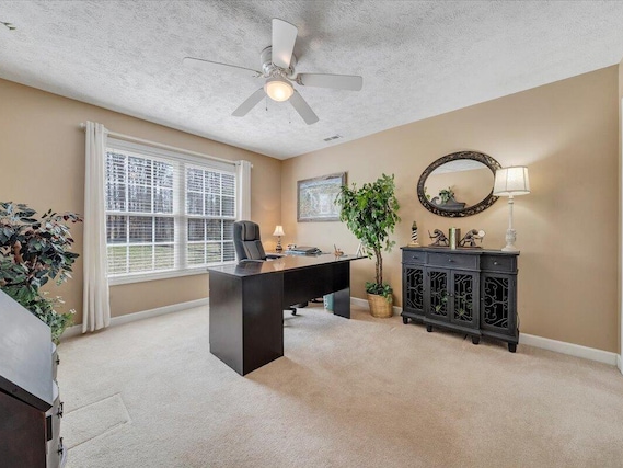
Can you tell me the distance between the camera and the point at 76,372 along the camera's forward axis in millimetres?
2233

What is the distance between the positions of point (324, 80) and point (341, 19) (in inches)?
14.8

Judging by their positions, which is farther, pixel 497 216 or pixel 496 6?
pixel 497 216

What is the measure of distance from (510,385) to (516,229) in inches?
60.2

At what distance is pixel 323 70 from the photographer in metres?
2.38

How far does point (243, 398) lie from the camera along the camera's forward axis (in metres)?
1.86

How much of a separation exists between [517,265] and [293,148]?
3583 millimetres

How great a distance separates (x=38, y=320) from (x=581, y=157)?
4003mm

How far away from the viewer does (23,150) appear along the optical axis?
278 cm

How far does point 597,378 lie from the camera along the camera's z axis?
1.97 meters

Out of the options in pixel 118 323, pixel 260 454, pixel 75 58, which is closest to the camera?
pixel 260 454

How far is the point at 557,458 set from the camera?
1.30 m

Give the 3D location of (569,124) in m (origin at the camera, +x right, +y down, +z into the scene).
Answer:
(2.40, -1.02, 2.38)

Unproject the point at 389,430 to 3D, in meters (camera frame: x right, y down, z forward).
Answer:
(0.45, 1.13, 1.53)

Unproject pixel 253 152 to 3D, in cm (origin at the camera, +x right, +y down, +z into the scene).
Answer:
(-102, -144, 482)

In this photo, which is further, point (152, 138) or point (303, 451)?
point (152, 138)

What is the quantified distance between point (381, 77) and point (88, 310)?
3.89 m

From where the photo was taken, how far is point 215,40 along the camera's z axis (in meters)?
2.03

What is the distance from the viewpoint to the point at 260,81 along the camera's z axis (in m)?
2.61

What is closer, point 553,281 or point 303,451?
point 303,451

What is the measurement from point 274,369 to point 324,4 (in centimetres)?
264

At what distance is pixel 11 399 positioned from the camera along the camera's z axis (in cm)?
74

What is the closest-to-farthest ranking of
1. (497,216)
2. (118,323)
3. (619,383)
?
(619,383) → (497,216) → (118,323)
